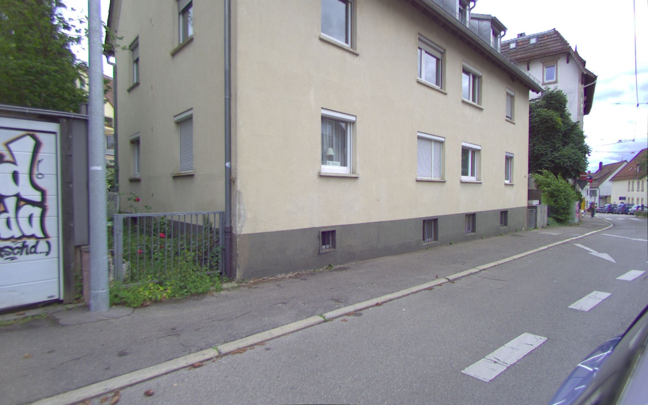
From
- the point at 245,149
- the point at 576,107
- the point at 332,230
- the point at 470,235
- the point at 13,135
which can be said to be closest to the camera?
the point at 13,135

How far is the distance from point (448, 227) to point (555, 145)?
1749cm

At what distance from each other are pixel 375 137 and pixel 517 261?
4.89 metres

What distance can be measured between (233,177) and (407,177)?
5433 mm

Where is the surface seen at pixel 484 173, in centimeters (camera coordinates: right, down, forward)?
(660, -97, 1340)

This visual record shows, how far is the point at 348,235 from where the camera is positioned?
311 inches

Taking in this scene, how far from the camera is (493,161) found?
14038mm

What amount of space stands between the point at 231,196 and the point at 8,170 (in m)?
2.94

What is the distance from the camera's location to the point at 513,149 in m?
15.7

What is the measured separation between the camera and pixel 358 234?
819 cm

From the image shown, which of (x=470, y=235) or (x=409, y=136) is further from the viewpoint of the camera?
(x=470, y=235)

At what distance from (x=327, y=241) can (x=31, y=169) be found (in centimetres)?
551

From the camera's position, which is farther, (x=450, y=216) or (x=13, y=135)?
(x=450, y=216)

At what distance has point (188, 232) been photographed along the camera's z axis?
20.7 feet

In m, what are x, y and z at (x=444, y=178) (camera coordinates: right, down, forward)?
(4.14, -0.66, 11.06)

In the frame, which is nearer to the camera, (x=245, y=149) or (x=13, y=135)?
(x=13, y=135)

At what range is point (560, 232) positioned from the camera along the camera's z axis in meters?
16.0

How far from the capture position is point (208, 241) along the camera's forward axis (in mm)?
6185

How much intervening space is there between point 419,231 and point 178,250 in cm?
694

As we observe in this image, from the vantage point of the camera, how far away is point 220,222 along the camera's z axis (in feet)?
20.1

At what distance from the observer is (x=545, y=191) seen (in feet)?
83.8

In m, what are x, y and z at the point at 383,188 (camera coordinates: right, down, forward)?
(1.70, -0.25, 8.85)

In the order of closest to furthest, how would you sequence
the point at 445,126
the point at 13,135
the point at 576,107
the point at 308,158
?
the point at 13,135, the point at 308,158, the point at 445,126, the point at 576,107
